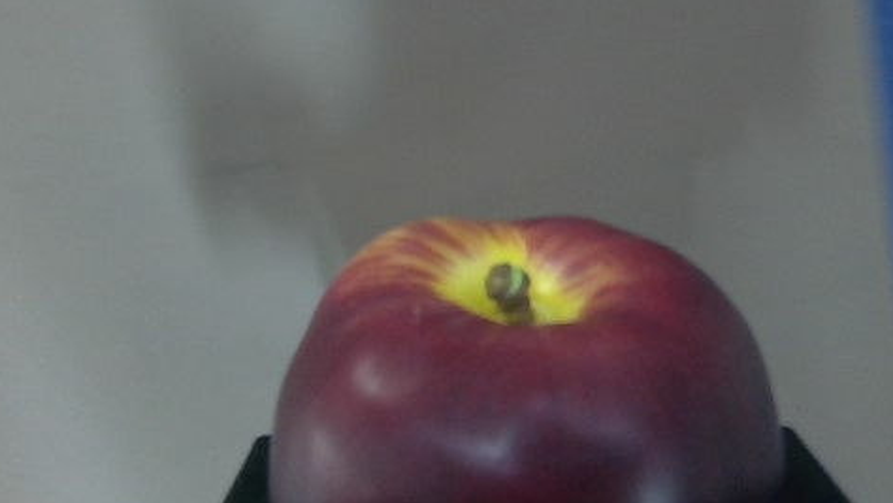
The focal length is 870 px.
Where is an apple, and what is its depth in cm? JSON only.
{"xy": [515, 398], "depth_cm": 12.6}
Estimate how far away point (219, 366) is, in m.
0.209
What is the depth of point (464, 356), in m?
0.131
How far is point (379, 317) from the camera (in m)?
0.137
